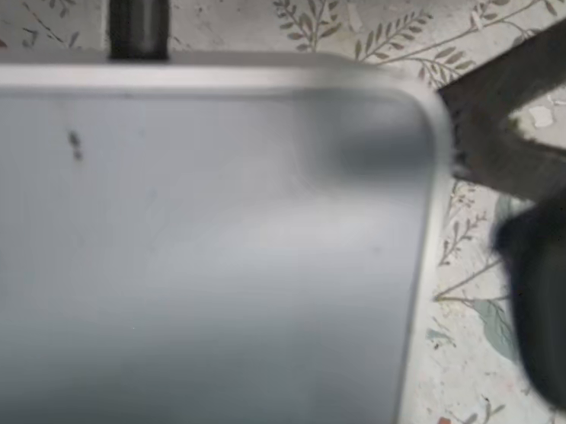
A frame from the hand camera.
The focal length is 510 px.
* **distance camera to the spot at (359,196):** 7 cm
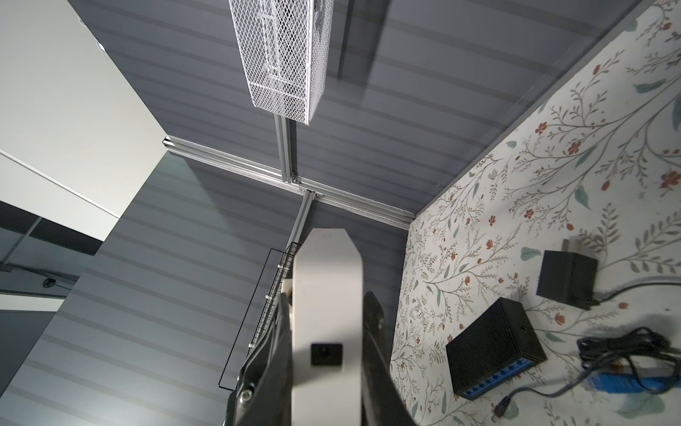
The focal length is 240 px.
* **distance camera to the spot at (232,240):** 79 cm
